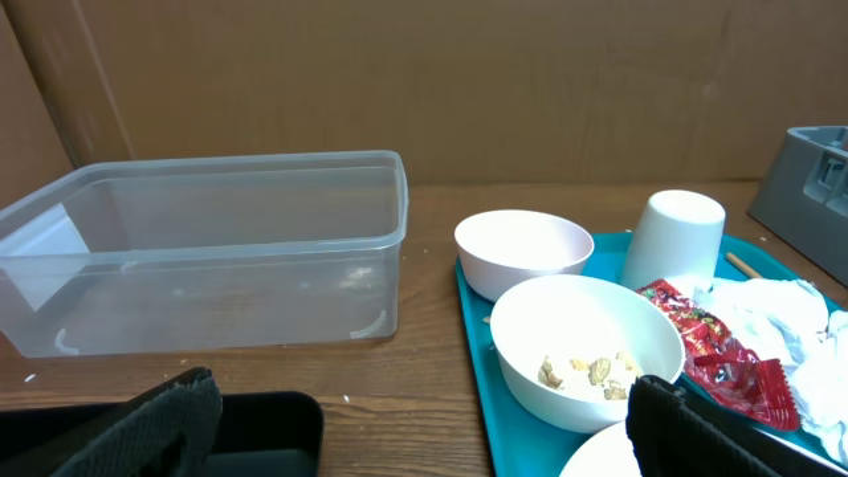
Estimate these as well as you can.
In the camera's view, which way, right or left, should the cup be pushed to move it toward the gripper? left
If I tell the robot to shift its gripper rightward in the camera frame, will that help it reach the cup? yes
Taking x to grow rightward, would the offset dx = x_object - x_centre for the red wrapper be negative or positive? positive
Does the part of the black tray near (272, 422) lie within pixel columns 0 to width / 2? yes
If an object sitting exactly at the photo's centre swapped places with the red wrapper, which way would that object move, left or right? right
